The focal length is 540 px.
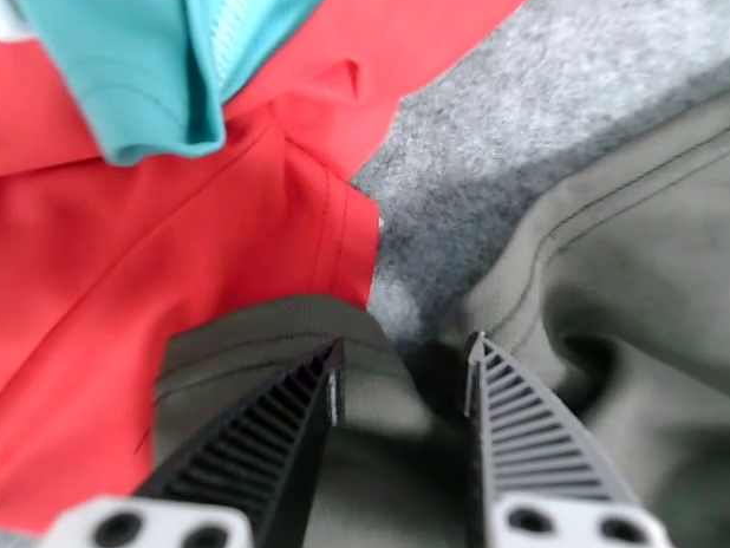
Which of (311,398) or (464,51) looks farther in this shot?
(464,51)

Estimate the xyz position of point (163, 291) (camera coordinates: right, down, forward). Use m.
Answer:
(-0.054, 0.005, 0.142)

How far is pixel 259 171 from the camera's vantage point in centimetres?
14.6

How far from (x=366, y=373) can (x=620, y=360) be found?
0.07m

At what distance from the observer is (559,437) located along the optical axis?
0.09 meters

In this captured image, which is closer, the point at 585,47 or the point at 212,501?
the point at 212,501

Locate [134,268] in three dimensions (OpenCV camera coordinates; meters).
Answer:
(-0.061, -0.001, 0.142)

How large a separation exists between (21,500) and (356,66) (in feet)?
0.47

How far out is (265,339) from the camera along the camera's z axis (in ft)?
0.45

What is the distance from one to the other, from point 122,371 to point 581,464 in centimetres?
11.2

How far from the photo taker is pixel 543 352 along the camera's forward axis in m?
0.15

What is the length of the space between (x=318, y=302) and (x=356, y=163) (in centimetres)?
4.2

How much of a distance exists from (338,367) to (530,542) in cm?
6.2

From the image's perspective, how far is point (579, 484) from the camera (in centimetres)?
8.2

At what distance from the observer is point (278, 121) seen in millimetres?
146

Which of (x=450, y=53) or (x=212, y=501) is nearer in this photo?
(x=212, y=501)

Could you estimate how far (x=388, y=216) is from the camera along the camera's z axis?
0.508ft

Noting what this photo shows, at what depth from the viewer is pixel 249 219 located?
0.15m

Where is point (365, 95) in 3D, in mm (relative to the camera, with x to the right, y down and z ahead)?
(0, -48, 145)

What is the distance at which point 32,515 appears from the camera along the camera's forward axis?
13.8 cm

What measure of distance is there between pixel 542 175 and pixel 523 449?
9.4 centimetres
